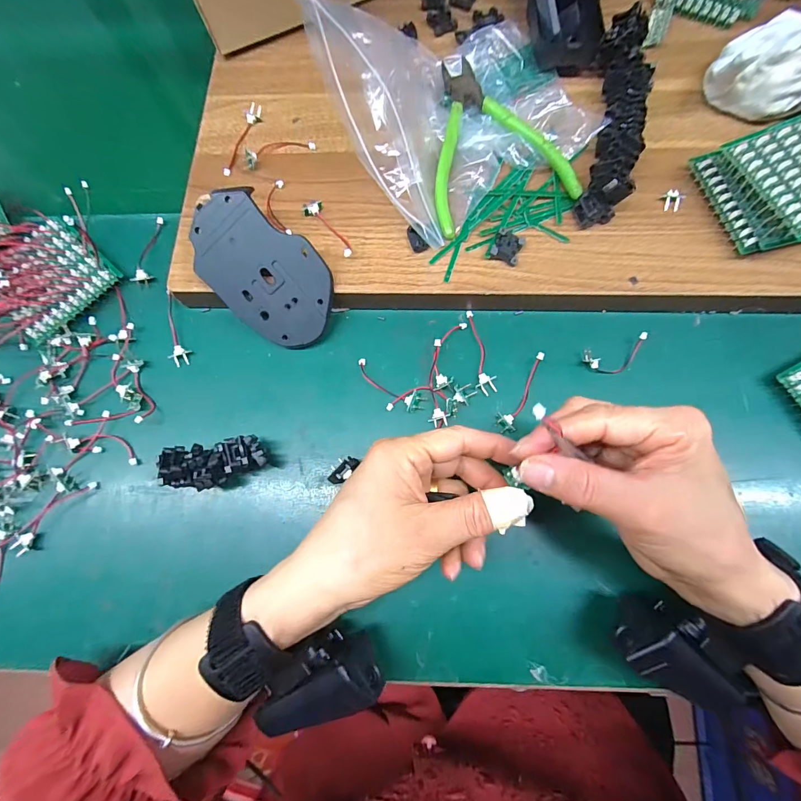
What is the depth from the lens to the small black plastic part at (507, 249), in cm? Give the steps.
Opposite edges: (510, 231), (499, 261)
Physical size across the view ≈ 2.3 cm
Size in pixels = √((510 - 499)² + (261 - 231)²) = 32 px
Focal length ≈ 390 px
Distance from the camera = focal length × physical size / size in pixels = 390 × 2.3 / 32 = 28.0 cm
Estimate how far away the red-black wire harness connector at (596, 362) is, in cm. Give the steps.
Opposite edges: (581, 358), (648, 337)
Physical size across the view ≈ 5.1 cm
Size in pixels = √((648 - 581)² + (358 - 337)²) = 70 px
Distance from the camera = focal length × physical size / size in pixels = 390 × 5.1 / 70 = 28.4 cm
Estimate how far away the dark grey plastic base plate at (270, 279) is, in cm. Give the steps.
Opposite edges: (195, 207), (326, 329)
Physical size across the view ≈ 12.6 cm
Size in pixels = √((326 - 195)² + (329 - 207)²) = 179 px
Distance from the camera = focal length × physical size / size in pixels = 390 × 12.6 / 179 = 27.5 cm
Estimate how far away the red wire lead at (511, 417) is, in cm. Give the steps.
Opposite edges: (542, 351), (503, 429)
Physical size across the view ≈ 6.2 cm
Size in pixels = √((542 - 503)² + (429 - 351)²) = 87 px
Distance from the camera = focal length × physical size / size in pixels = 390 × 6.2 / 87 = 27.8 cm
